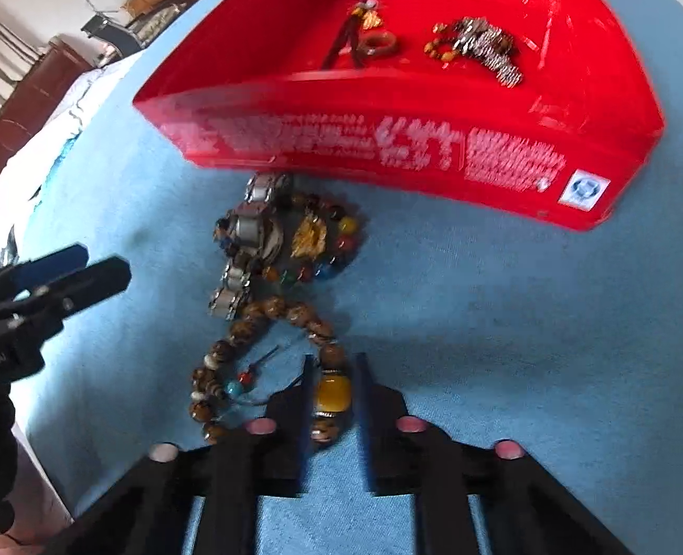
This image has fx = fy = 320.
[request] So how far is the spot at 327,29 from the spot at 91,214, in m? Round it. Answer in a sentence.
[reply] The distance of the spot at 327,29 from the spot at 91,214 is about 0.26 m.
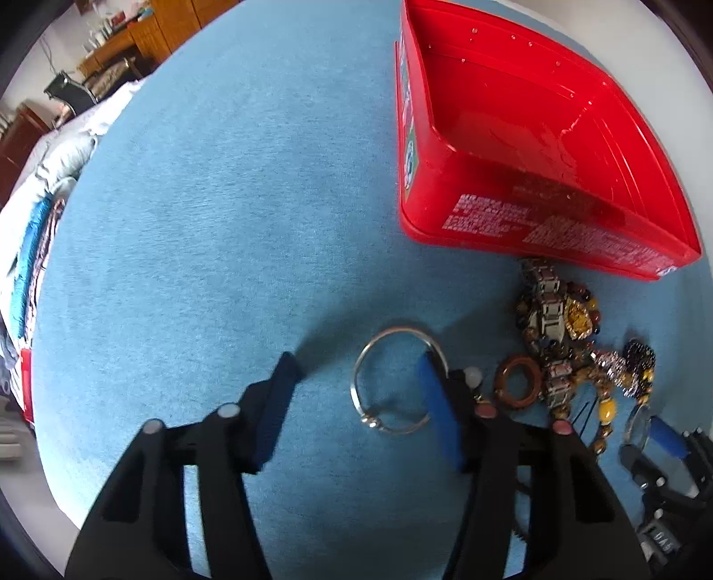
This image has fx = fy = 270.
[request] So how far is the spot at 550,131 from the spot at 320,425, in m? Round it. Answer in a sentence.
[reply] The distance of the spot at 550,131 from the spot at 320,425 is about 0.35 m.
